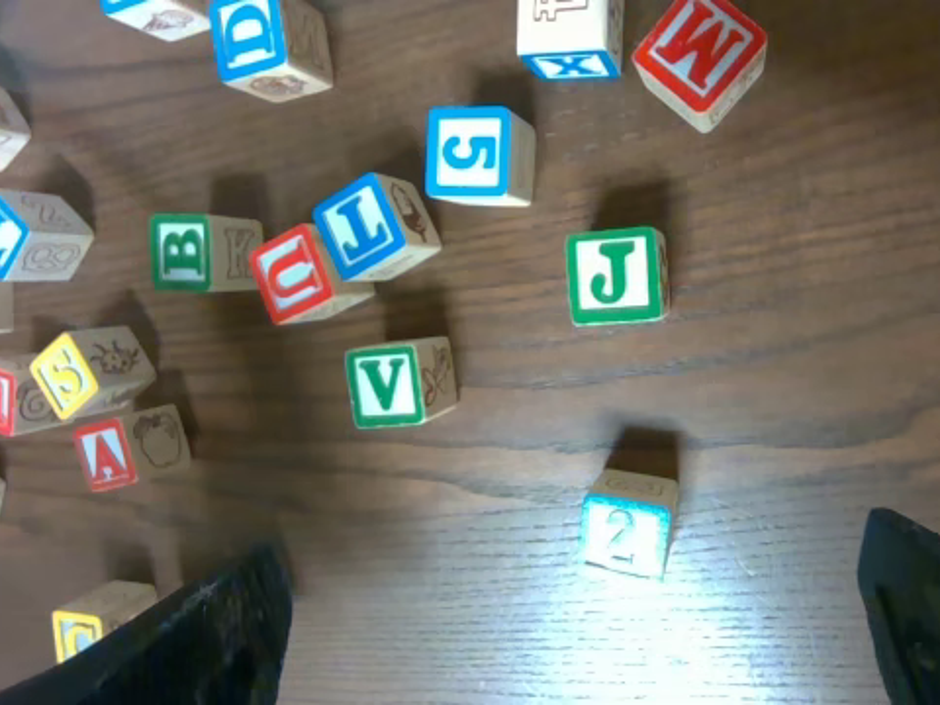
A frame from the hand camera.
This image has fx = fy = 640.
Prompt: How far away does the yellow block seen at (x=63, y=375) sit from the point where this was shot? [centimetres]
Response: The depth is 27.5 centimetres.

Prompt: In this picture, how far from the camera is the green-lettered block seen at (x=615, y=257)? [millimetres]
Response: Roughly 205 millimetres from the viewpoint.

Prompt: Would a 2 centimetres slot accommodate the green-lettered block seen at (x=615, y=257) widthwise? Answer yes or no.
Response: No.

